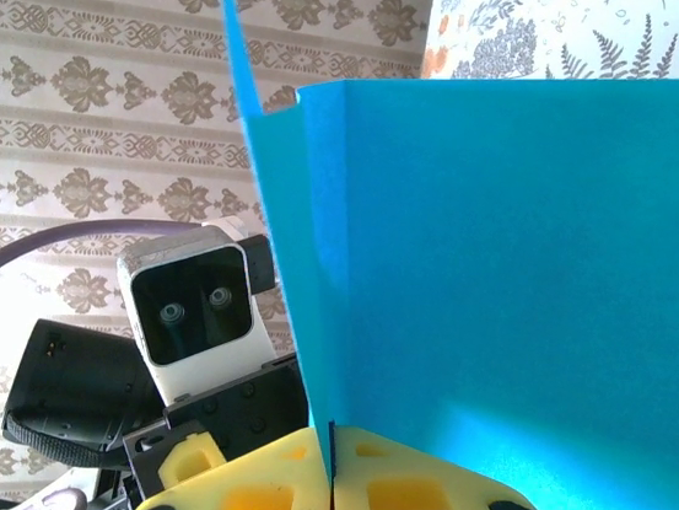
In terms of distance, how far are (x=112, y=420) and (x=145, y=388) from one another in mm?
21

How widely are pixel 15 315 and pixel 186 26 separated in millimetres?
451

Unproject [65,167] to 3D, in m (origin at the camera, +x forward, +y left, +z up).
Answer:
(0.625, 0.364, 0.116)

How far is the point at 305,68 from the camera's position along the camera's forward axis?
2.205 feet

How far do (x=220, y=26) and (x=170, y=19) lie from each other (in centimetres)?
6.4

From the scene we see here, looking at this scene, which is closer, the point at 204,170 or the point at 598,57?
the point at 598,57

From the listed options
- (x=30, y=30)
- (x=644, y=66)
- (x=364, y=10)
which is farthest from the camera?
(x=364, y=10)

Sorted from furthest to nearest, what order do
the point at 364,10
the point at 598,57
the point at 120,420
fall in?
1. the point at 364,10
2. the point at 598,57
3. the point at 120,420

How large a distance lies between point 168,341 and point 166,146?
1.761 feet

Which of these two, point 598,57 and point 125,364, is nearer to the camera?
point 125,364

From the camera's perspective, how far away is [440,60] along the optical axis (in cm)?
56.9

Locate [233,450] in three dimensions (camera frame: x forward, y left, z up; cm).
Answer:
(18.1, 4.1, -7.5)

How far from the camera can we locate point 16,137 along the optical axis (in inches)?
23.73

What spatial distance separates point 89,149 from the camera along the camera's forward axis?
628 mm

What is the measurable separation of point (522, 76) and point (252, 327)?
1.115 feet

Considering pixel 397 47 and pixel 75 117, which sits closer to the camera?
pixel 75 117

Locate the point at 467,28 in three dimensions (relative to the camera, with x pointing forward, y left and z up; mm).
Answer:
(511, -134, 238)

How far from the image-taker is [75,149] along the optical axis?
2.046 ft

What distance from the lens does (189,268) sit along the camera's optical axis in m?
0.172

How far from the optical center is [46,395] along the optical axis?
8.52 inches

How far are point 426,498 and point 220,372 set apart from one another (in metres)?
0.141

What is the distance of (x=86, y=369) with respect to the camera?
22.7 cm

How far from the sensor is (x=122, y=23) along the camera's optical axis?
608 millimetres
